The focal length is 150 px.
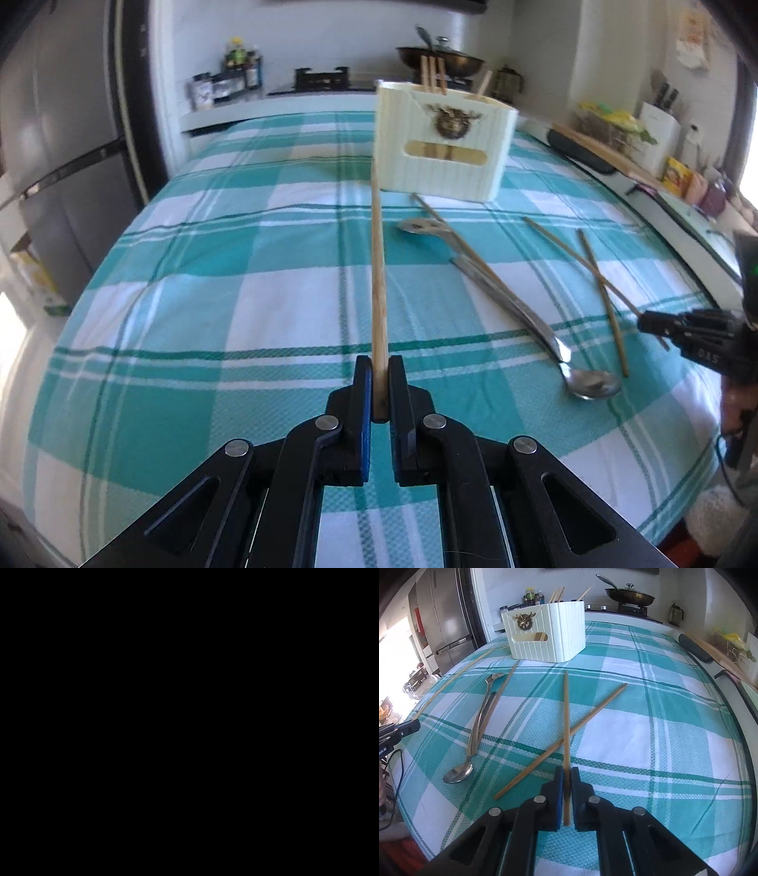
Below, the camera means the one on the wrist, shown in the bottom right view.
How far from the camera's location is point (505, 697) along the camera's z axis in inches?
8.38

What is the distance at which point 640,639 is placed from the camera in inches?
14.94

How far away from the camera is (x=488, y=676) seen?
248 millimetres

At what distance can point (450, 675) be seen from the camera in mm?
342

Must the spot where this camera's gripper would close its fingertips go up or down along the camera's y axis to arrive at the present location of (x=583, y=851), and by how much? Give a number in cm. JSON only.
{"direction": "down", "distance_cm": 5.6}

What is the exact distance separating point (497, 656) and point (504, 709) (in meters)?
0.274

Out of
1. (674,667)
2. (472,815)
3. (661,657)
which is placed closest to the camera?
(472,815)

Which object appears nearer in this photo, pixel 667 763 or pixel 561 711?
pixel 667 763

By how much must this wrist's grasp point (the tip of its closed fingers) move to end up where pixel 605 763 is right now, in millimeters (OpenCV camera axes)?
(37, -6, 4)

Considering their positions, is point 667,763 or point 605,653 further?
point 605,653

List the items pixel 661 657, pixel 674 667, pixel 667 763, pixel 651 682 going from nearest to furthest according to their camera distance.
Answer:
pixel 667 763
pixel 651 682
pixel 674 667
pixel 661 657

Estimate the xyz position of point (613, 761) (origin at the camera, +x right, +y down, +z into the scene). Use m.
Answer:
(0.045, 0.029, 0.134)

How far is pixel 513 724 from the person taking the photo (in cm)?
17.3

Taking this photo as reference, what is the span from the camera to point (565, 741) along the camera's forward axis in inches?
5.78

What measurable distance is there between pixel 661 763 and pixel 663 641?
552mm

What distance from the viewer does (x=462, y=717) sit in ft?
0.644

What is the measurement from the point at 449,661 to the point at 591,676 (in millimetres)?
1451

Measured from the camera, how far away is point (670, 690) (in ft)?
0.647

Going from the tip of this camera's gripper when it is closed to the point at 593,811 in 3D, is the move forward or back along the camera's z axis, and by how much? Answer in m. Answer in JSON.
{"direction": "back", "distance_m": 0.062}

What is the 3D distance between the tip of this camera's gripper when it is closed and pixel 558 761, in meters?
0.015

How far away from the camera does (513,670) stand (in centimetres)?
26.7

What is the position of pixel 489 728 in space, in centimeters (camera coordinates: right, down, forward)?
(-10.1, -0.4, 17.4)

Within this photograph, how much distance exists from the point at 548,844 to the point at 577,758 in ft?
0.279

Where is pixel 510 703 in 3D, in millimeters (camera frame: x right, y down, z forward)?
(-82, -42, 202)

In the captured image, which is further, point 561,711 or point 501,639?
point 501,639

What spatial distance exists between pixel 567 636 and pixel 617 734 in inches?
8.03

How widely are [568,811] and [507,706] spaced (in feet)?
0.529
